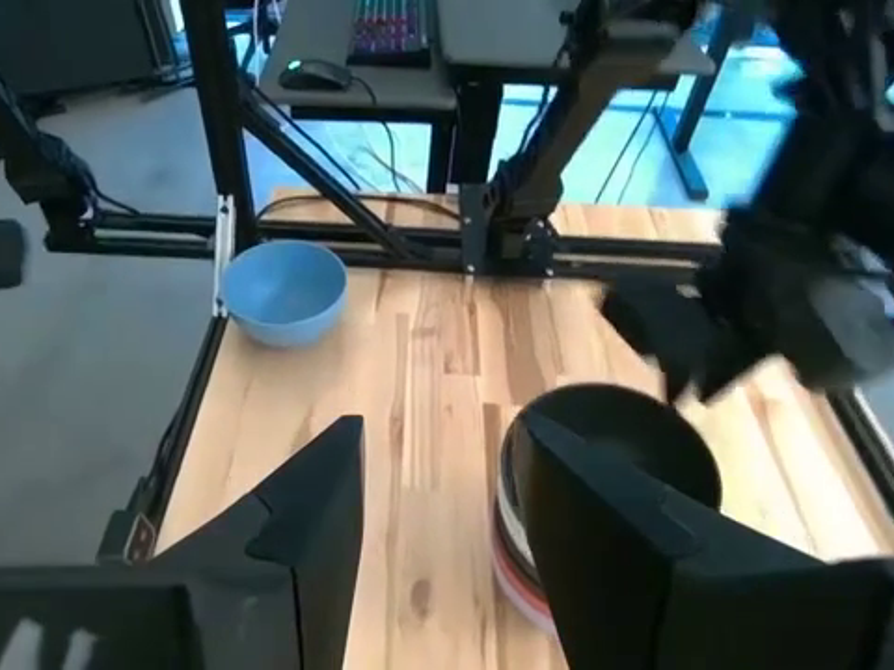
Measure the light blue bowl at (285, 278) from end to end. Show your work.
True size: about 14.8 cm
Endpoints: (222, 294), (345, 294)
Size in the image = 345 - 222 = 123 px
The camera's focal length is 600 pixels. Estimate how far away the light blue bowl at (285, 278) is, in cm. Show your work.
Depth = focal length * true size / size in the image = 600 * 14.8 / 123 = 72.2 cm
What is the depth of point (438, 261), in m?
0.845
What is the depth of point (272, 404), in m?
0.685
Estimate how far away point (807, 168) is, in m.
0.337
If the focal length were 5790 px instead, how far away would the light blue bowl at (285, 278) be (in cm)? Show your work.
Depth = focal length * true size / size in the image = 5790 * 14.8 / 123 = 696.7 cm
